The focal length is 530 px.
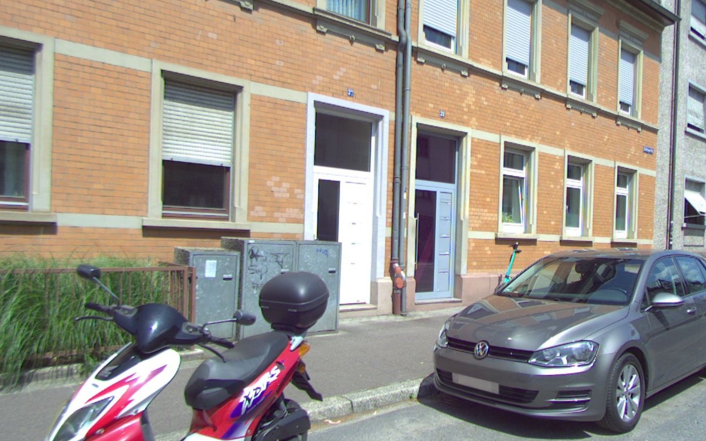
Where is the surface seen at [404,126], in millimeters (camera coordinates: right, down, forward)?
(915, -1588, 9257)

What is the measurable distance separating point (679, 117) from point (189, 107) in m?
15.0

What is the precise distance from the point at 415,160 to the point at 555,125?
347 cm

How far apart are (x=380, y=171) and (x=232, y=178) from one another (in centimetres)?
260

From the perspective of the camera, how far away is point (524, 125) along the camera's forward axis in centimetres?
1140

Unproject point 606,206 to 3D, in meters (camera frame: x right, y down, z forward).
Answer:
(6.63, -0.34, 13.41)

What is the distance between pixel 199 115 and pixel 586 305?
5.64 m

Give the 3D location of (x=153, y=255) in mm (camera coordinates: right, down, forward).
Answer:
(-2602, 453, 7069)

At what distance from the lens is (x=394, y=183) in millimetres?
9216

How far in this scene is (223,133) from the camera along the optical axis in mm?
7726

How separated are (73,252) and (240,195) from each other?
2.63m

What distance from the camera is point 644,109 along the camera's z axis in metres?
14.6

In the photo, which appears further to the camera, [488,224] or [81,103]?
[488,224]

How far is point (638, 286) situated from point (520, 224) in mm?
7147

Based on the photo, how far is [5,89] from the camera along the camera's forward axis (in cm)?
634

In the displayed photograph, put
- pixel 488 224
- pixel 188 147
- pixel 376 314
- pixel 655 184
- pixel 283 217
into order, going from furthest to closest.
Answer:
pixel 655 184
pixel 488 224
pixel 376 314
pixel 283 217
pixel 188 147

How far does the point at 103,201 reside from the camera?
6752 millimetres

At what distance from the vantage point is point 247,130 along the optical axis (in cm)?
773

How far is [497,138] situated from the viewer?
1088 centimetres

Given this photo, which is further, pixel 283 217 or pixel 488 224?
pixel 488 224

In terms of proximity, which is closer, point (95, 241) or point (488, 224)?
point (95, 241)

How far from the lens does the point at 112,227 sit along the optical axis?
6785 millimetres

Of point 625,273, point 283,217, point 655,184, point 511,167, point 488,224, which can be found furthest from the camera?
point 655,184
